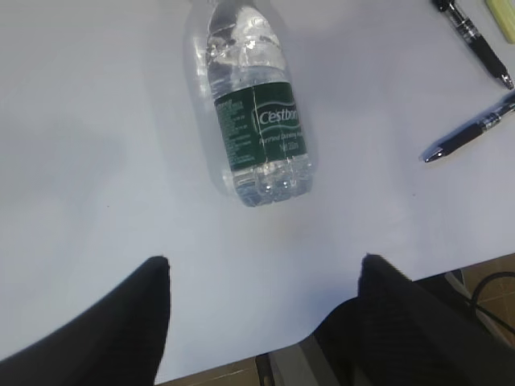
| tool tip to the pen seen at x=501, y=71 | 325 millimeters |
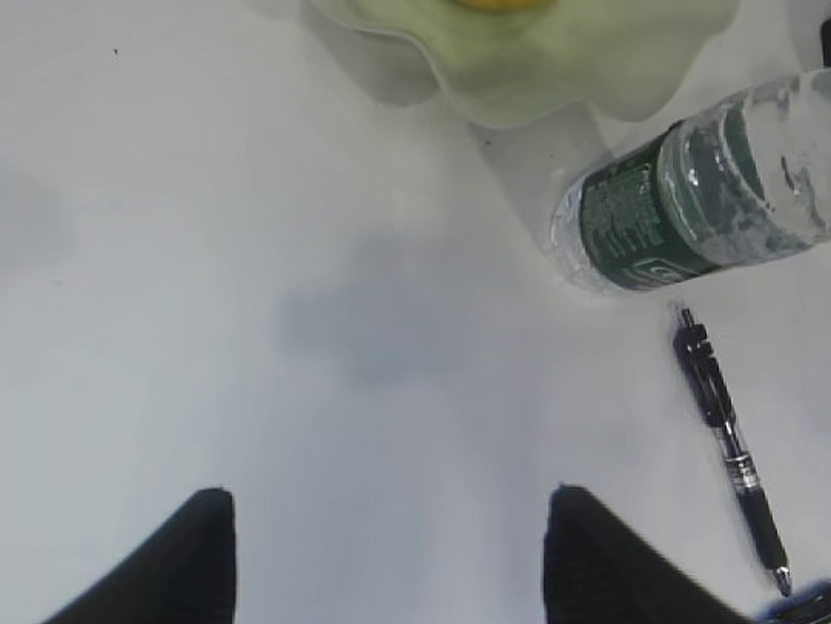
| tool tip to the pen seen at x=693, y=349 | 288 millimeters |
